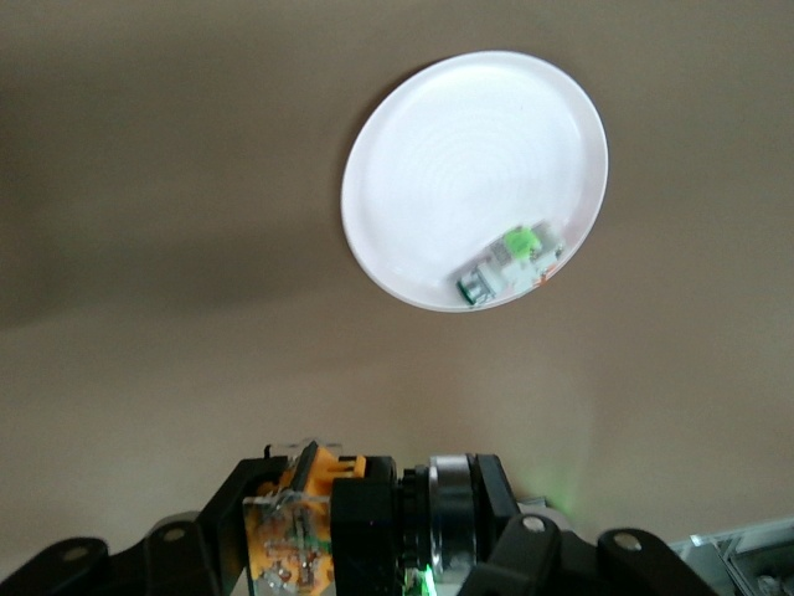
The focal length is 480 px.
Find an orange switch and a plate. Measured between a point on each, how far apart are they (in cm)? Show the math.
Orange switch: pixel (325, 519), depth ≈ 12.7 cm
Plate: pixel (459, 163), depth ≈ 32.8 cm
Gap across the image ≈ 16.3 cm
Depth gap = 32.8 − 12.7 = 20.1 cm
Straight-line distance = √(gap across the image² + depth gap²) = √(16.3² + 20.1²) = 25.9 cm
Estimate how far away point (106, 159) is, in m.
0.297
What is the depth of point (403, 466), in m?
0.512
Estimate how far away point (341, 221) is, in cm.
34.3
